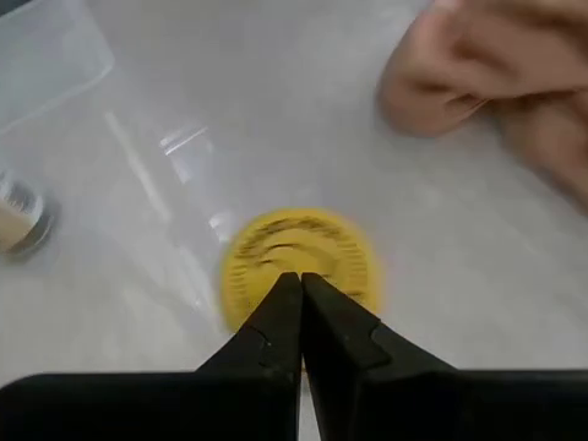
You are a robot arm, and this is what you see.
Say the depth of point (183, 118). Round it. I'd estimate 12 inches.
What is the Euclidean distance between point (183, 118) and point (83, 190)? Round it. Looks like 4 inches.
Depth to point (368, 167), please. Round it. Approximately 10 inches.
